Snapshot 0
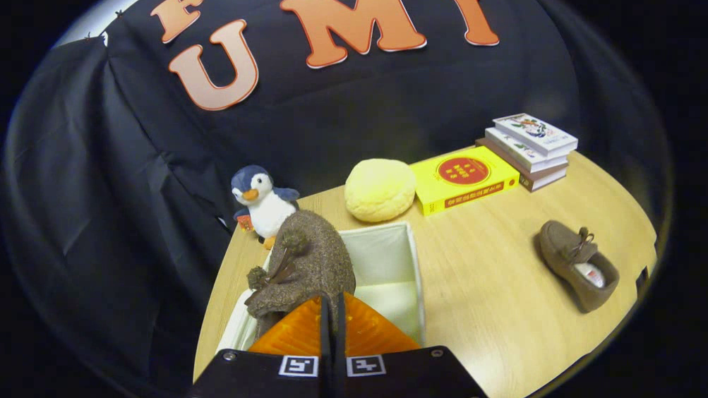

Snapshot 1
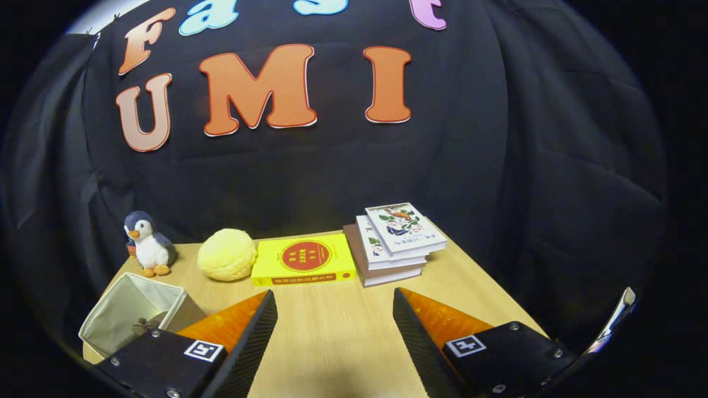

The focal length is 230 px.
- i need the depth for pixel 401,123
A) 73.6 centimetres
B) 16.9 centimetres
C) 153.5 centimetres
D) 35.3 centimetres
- A) 73.6 centimetres
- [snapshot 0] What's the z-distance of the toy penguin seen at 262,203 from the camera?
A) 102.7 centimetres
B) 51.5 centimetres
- B) 51.5 centimetres
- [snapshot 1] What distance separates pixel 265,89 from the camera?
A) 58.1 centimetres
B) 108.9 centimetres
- A) 58.1 centimetres
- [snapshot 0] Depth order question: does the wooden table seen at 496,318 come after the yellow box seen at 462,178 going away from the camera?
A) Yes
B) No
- B) No
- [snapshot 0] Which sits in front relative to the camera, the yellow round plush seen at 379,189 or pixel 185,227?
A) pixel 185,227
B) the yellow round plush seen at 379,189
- B) the yellow round plush seen at 379,189
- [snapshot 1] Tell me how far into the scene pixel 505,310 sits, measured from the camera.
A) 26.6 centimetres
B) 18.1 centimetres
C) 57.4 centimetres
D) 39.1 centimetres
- D) 39.1 centimetres
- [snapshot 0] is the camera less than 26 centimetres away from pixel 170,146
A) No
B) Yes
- A) No
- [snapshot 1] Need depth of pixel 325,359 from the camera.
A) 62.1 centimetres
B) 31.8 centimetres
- B) 31.8 centimetres
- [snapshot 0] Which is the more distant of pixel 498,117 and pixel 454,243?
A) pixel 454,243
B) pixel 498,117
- B) pixel 498,117
